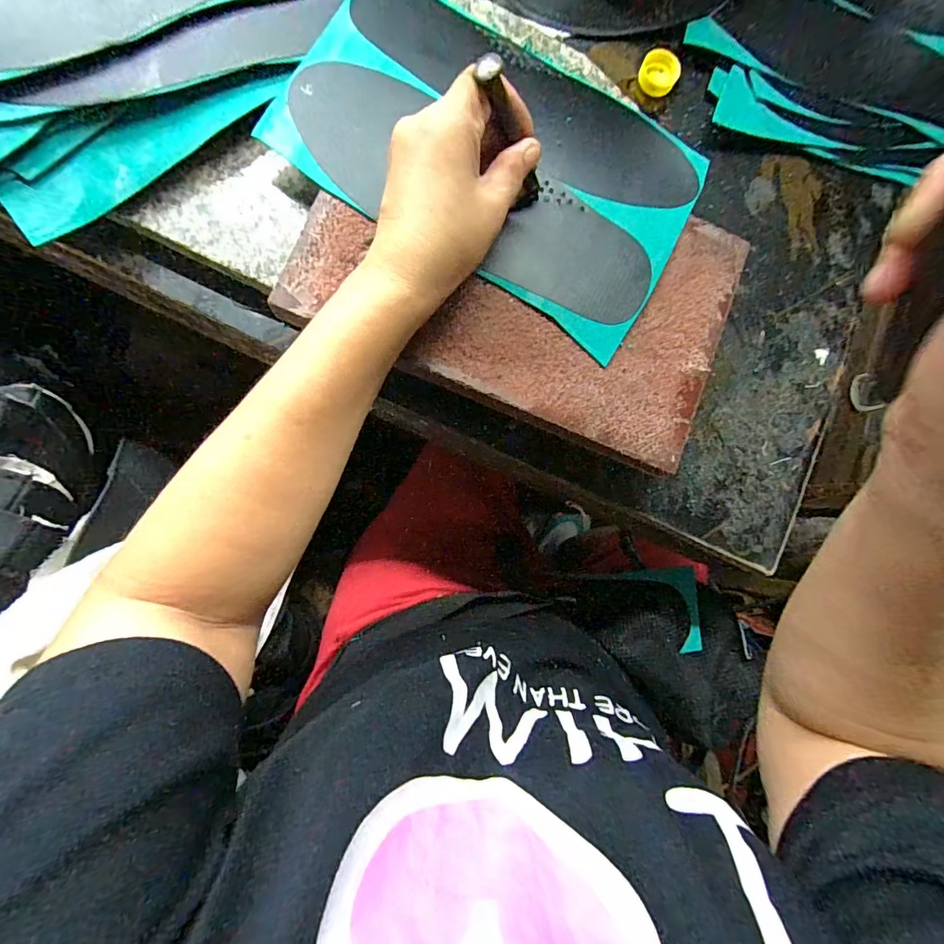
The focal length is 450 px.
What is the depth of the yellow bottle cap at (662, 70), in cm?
36.9
